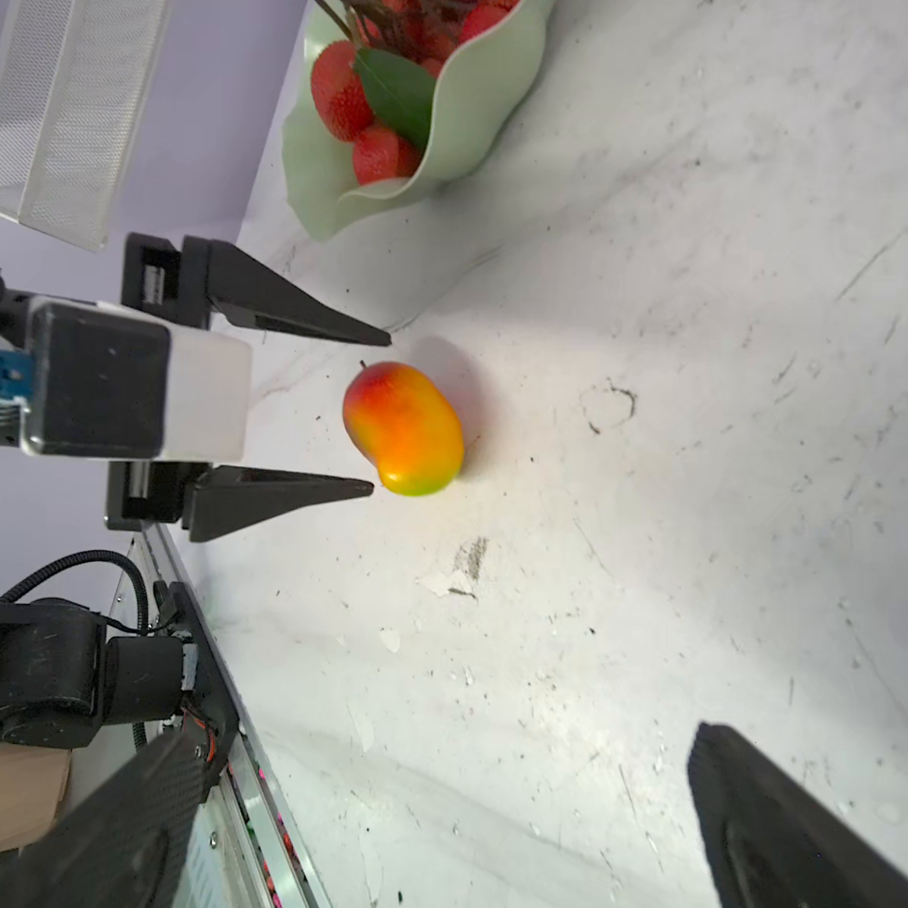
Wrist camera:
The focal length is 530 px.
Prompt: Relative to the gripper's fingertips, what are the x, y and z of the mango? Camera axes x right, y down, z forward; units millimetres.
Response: (-14, -63, 137)

